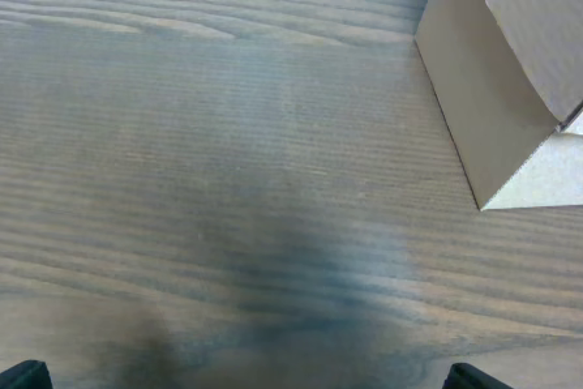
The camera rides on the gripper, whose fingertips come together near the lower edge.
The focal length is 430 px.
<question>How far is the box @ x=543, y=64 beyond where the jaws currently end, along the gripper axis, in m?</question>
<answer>0.099 m</answer>
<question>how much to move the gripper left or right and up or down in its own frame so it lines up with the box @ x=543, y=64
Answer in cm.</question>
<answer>Right: 11.3 cm, up: 6.0 cm</answer>
